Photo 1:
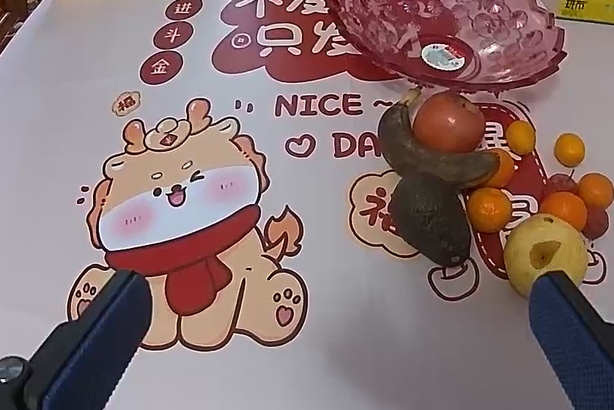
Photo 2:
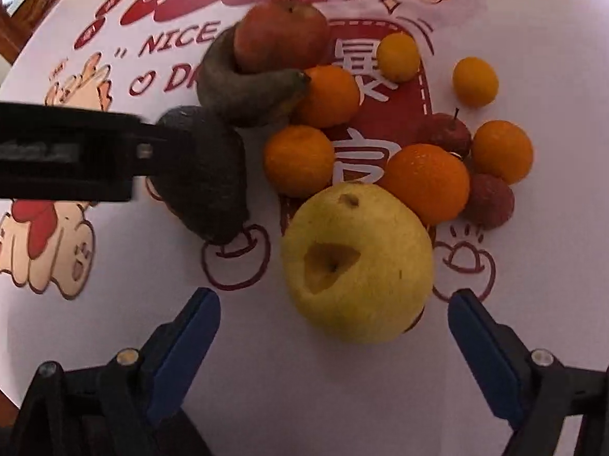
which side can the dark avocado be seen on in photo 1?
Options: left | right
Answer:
right
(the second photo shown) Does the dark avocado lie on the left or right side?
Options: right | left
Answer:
left
